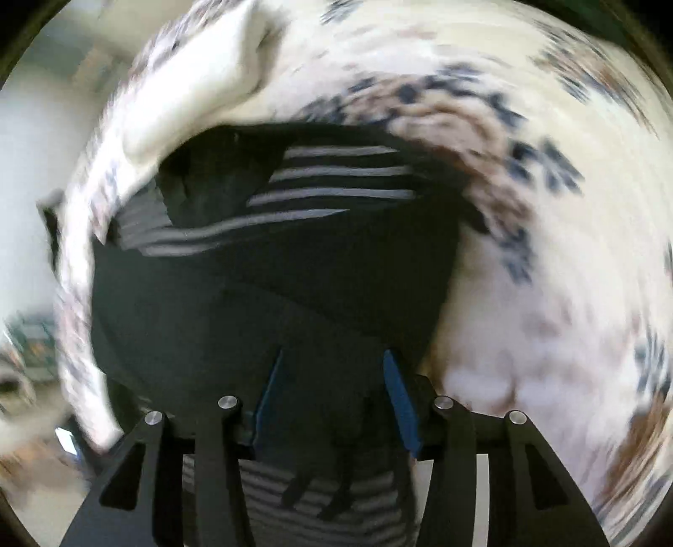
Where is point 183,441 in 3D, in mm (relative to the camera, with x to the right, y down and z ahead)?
(-47, 48, 60)

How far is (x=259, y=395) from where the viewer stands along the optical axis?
0.081 meters

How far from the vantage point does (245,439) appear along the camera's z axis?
0.063m

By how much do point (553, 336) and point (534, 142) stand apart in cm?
14.9

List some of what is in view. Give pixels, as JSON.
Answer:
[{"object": "blanket", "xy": [547, 295]}, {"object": "sweater", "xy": [273, 295]}]

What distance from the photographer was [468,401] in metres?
0.111

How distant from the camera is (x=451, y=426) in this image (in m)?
0.062

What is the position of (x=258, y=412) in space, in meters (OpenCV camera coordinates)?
(-0.024, 0.040, 0.073)

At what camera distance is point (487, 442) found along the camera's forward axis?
5.9 cm

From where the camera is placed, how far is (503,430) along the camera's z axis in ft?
0.200

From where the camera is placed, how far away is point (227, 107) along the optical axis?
0.794 ft

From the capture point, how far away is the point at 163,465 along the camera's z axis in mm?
47

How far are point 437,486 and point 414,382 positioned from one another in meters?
0.044

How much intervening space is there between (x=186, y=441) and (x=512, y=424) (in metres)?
0.103

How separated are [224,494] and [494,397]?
0.410ft
